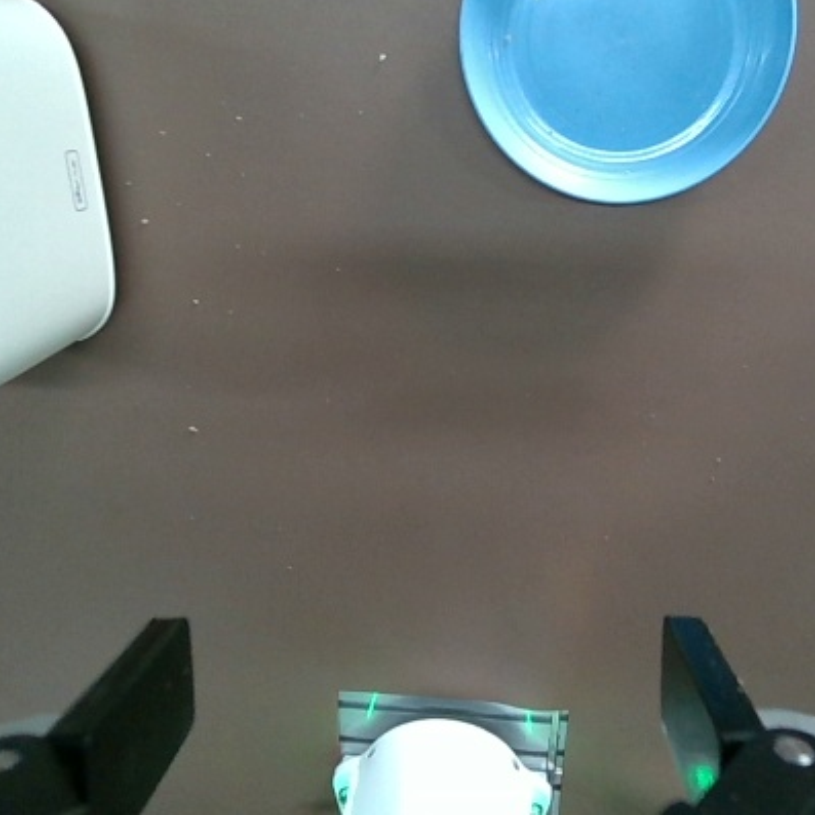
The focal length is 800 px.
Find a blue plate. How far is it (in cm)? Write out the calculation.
Location: (631, 5)
Edges: (460, 26), (795, 26)
Size in the image = 795 - 460 = 335 px
True size ≈ 19.7 cm
Depth = focal length × true size / size in the image = 800 × 19.7 / 335 = 47.0 cm
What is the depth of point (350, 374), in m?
0.576
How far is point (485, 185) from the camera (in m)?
0.527
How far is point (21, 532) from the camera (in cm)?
63.4
